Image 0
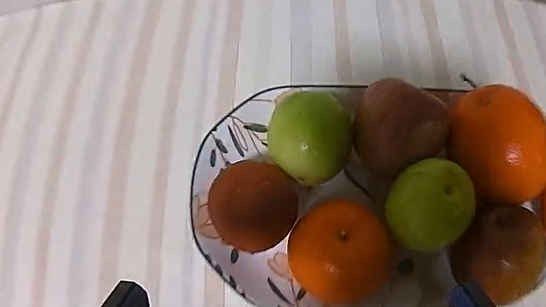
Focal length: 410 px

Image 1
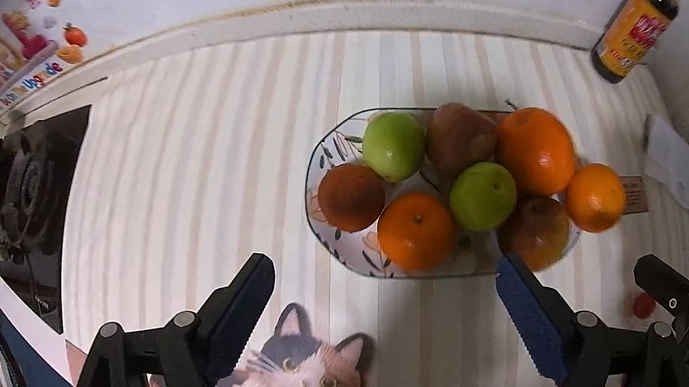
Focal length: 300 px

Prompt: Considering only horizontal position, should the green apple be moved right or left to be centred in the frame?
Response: left

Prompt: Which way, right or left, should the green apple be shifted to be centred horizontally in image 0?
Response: left

